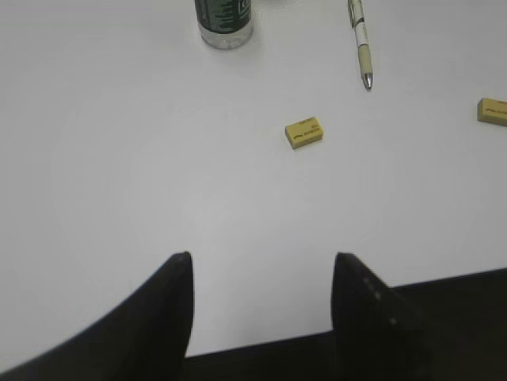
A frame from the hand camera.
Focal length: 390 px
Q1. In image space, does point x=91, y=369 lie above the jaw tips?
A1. No.

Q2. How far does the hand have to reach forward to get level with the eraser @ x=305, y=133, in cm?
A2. About 26.1 cm.

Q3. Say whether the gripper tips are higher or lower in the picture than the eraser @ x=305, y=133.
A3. Lower.

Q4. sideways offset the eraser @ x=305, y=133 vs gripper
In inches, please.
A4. Right: 1.8 in.

